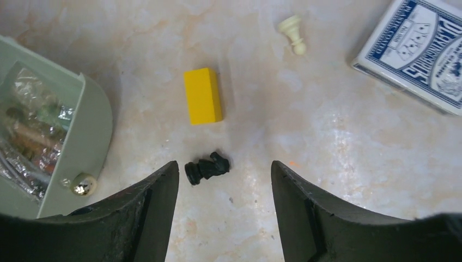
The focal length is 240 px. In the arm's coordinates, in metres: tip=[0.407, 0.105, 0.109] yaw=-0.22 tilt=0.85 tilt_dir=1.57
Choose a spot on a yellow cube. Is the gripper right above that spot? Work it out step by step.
Yellow cube: pixel (202, 95)
Going straight down, the gripper lands at: (247, 149)
Gap right in the picture ≈ -0.037 m
Gap up in the picture ≈ 0.050 m
Picture right, in the arm's axes = (cos(yaw), sin(yaw)) = (cos(-0.22), sin(-0.22)) = (0.976, -0.218)
Picture up, in the arm's axes = (-sin(yaw), cos(yaw)) = (0.218, 0.976)
Move = gap right × picture right + gap up × picture up = -0.037 × (0.976, -0.218) + 0.050 × (0.218, 0.976) = (-0.025, 0.057) m
Goal = tip + move = (0.407, 0.105) + (-0.025, 0.057) = (0.382, 0.162) m
Length of the move = √((-0.025)² + 0.057²) = 0.062 m
Lined up (within 0.02 m)? 0.062 ≥ 0.02, so no
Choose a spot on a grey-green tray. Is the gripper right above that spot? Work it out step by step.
Grey-green tray: pixel (84, 92)
Going straight down, the gripper lands at: (247, 149)
Gap right in the picture ≈ -0.115 m
Gap up in the picture ≈ 0.049 m
Picture right, in the arm's axes = (cos(yaw), sin(yaw)) = (cos(-0.22), sin(-0.22)) = (0.976, -0.218)
Picture up, in the arm's axes = (-sin(yaw), cos(yaw)) = (0.218, 0.976)
Move = gap right × picture right + gap up × picture up = -0.115 × (0.976, -0.218) + 0.049 × (0.218, 0.976) = (-0.102, 0.073) m
Goal = tip + move = (0.407, 0.105) + (-0.102, 0.073) = (0.305, 0.178) m
Length of the move = √((-0.102)² + 0.073²) = 0.125 m
Lined up (within 0.02 m)? 0.125 ≥ 0.02, so no
